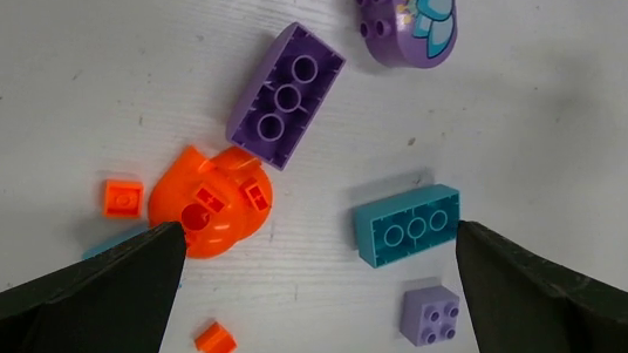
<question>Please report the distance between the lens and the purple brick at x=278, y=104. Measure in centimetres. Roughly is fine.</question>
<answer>Roughly 22 centimetres</answer>
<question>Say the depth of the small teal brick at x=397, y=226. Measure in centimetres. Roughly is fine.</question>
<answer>Roughly 27 centimetres</answer>
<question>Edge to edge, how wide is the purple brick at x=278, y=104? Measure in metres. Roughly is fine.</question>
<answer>Roughly 0.03 metres</answer>
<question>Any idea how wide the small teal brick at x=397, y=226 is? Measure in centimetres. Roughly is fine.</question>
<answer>Roughly 4 centimetres</answer>
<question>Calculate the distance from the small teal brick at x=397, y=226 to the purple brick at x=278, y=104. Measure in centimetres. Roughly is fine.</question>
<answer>Roughly 10 centimetres</answer>
